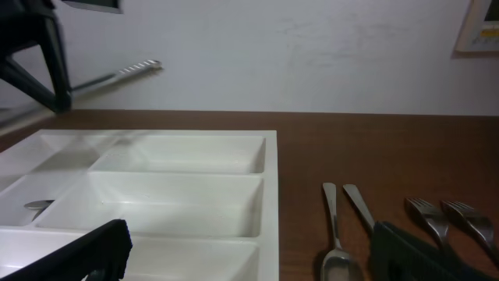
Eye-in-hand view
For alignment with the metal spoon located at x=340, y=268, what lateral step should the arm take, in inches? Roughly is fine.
4 to the right
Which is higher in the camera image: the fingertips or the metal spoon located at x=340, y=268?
the fingertips
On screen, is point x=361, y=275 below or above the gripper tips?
below
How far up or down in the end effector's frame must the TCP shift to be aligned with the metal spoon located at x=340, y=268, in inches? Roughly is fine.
6 down
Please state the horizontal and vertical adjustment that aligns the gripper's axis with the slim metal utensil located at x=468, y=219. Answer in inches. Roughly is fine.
10 to the right / 5 down
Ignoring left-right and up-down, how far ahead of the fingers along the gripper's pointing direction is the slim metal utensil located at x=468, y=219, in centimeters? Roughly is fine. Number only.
16
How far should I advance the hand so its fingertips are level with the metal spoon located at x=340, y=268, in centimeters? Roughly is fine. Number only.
11
